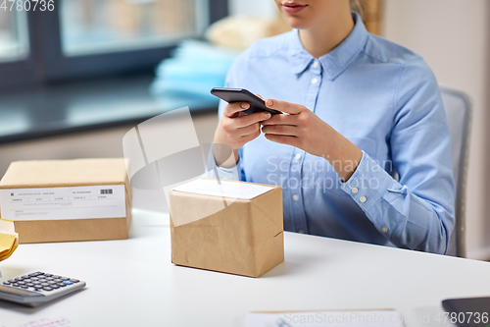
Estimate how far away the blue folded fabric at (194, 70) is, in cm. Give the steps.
Endpoints: (156, 67), (224, 84)
Physical size ≈ 16.1 cm
Apparent size = √((224 − 156)² + (84 − 67)²) = 70 px
Focal length ≈ 1160 px
Distance from the camera = focal length × physical size ÷ apparent size = 1160 × 16.1 ÷ 70 = 266.8 cm
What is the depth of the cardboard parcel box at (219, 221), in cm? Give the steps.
Endpoints: (169, 227), (283, 227)
Physical size ≈ 16.4 cm
Apparent size = 283 − 169 = 114 px
Distance from the camera = focal length × physical size ÷ apparent size = 1160 × 16.4 ÷ 114 = 166.9 cm
